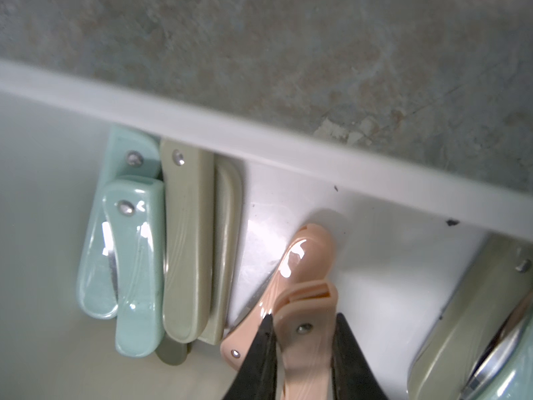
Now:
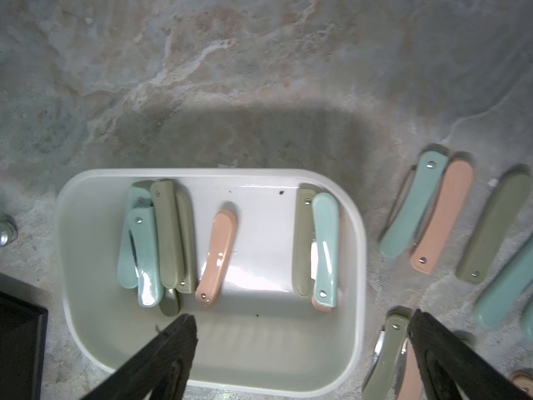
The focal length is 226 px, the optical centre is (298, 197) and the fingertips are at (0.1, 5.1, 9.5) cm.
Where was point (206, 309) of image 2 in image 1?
[231, 370]
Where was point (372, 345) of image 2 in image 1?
out of view
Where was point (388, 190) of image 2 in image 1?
out of view
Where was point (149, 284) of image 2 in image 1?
[139, 323]
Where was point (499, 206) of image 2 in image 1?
out of view
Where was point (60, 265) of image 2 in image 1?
out of view
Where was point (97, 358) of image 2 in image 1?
out of view
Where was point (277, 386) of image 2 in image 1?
out of view
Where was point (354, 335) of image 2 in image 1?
out of view
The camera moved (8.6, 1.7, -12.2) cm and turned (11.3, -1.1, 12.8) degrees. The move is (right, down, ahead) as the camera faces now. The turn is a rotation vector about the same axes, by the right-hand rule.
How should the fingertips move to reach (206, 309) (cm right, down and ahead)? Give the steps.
Same point in image 1: (231, 370)
Lens distortion: small
Corrected for the turn = (231, 370) rotated by (-11.3, 1.1, -12.8) degrees = (276, 467)
Parallax in y = 467 - 309 = 158 px
Pixels from centre = 467 - 197 = 270 px
Depth = (focal length · move down - pixels from centre · move ahead) / parallax = (226 · 1.7 - 270 · (-12.2)) / 158 = (384.2 - (-3294)) / 158 = 3678.2 / 158 = 23.3 cm
Right of the camera ≈ -9.4 cm
Down from the camera ≈ 10.7 cm
Offset = (right, down, depth) - fingertips = (-9.4, 10.7, 23.3) - (0.1, 5.1, 9.5) = (-9.5, 5.6, 13.8) cm
Is that point where the fingertips would close? no
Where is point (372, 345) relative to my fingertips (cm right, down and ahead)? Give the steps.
Same point in image 1: out of view, so can't triangulate
Estimated depth ≈ 23.4 cm
Right of the camera ≈ 7.7 cm
Down from the camera ≈ 14.4 cm
Offset = (right, down, depth) - fingertips = (7.7, 14.4, 23.4) - (0.1, 5.1, 9.5) = (7.6, 9.3, 13.9) cm
Is that point where the fingertips would close? no
